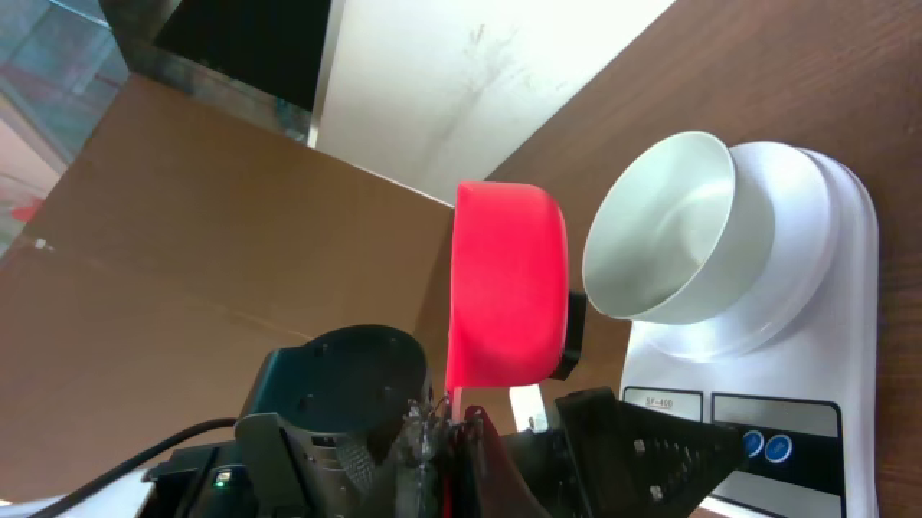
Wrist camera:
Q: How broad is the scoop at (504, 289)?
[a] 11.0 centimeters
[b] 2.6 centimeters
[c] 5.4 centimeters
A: [b]
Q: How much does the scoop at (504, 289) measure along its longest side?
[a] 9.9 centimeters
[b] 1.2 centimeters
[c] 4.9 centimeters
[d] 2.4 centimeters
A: [c]
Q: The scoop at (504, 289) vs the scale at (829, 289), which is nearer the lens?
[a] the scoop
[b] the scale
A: [a]
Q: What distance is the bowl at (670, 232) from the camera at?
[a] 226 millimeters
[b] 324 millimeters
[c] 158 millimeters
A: [b]
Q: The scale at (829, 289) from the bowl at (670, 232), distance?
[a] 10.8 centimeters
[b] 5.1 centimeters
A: [a]
